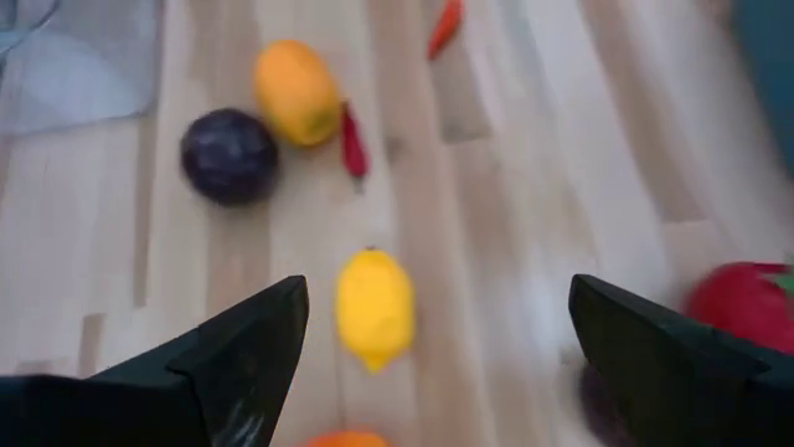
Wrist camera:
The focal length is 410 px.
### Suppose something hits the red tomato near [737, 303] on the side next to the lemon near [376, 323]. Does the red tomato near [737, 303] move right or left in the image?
right

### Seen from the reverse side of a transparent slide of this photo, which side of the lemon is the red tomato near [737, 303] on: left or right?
left

